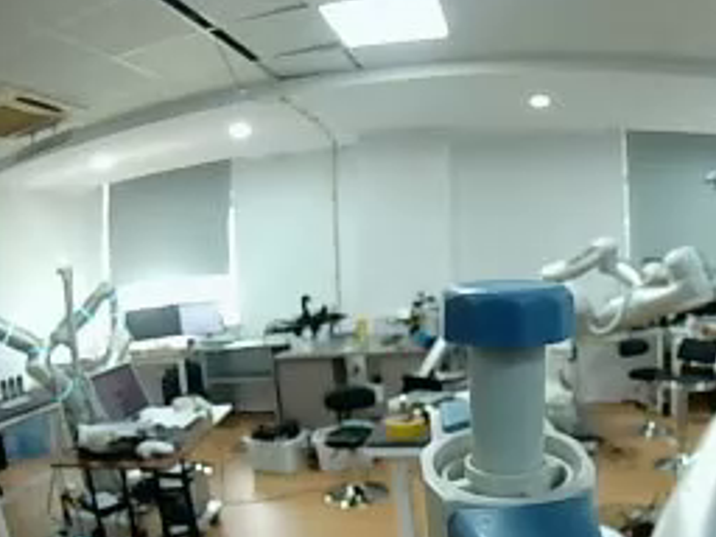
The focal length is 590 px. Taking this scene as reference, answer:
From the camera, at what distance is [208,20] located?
9.420 feet

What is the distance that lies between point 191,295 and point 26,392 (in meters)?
2.804

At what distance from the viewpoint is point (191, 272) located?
5.945m

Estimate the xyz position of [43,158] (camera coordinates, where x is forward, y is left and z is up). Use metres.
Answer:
(4.360, 2.619, 1.005)

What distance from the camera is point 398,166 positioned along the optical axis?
17.594 ft

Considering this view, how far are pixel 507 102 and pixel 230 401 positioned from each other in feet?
11.715

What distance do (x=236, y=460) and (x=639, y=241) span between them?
381.4cm

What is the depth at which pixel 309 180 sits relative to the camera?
5.606 meters

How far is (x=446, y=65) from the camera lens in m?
3.663

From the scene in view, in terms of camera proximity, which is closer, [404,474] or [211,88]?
[404,474]

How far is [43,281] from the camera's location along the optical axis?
5.432 meters

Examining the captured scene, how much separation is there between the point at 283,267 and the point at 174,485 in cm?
309.9

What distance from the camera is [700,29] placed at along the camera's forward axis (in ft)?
9.117

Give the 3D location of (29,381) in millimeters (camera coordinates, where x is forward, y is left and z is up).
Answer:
(3290, 2105, -572)

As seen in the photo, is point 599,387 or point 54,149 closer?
point 54,149

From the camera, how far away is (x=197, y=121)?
431.4 centimetres

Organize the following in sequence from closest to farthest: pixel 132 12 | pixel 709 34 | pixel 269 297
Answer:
pixel 132 12, pixel 709 34, pixel 269 297

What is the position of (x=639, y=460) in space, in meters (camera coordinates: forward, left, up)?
(3.271, -1.742, -1.180)

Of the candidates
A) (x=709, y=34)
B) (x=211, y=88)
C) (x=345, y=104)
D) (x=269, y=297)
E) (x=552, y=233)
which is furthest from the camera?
(x=269, y=297)

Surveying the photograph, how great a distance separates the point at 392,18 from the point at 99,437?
2.364 m

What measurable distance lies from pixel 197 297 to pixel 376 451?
178.64 inches

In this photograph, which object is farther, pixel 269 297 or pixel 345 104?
pixel 269 297

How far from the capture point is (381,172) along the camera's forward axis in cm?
540.5
